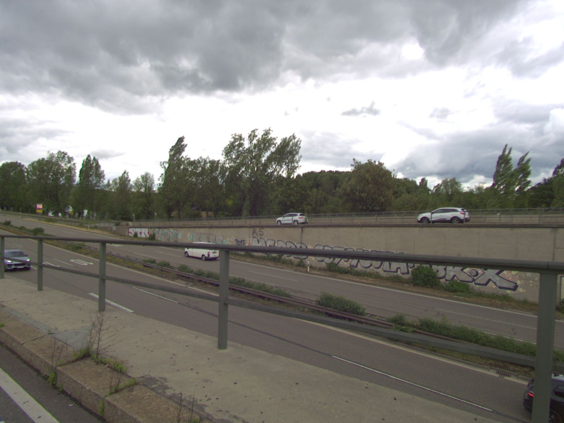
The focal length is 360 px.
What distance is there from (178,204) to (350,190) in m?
40.4

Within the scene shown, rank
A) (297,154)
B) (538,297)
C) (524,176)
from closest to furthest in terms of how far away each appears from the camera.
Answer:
1. (538,297)
2. (524,176)
3. (297,154)

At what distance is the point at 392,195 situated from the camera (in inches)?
1754

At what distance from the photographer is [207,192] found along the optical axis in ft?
203

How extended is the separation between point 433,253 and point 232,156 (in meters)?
43.0

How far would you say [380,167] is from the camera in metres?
47.3

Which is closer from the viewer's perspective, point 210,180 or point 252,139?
point 210,180

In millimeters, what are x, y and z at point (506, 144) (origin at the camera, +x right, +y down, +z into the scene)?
(23006, -6753, 39180)

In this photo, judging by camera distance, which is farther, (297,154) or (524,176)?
(297,154)

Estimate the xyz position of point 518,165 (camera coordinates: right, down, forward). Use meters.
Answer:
(26.78, -5.07, 43.53)

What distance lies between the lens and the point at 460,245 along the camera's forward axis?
31.2m

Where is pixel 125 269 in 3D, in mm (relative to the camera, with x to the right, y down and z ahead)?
(-15464, 5608, 35054)

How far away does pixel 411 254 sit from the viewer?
110 feet

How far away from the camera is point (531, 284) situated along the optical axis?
93.0 ft

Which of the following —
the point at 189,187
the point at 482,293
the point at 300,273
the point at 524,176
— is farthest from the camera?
the point at 189,187

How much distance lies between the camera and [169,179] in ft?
226

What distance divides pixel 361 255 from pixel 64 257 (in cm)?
3339

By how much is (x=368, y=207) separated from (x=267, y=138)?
2413 cm

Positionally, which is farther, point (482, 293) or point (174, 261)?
point (174, 261)

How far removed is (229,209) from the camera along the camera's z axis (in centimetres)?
7741

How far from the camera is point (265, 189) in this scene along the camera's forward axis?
62.9 m

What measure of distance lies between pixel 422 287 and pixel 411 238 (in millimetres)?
4249

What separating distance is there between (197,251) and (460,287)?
2771 cm
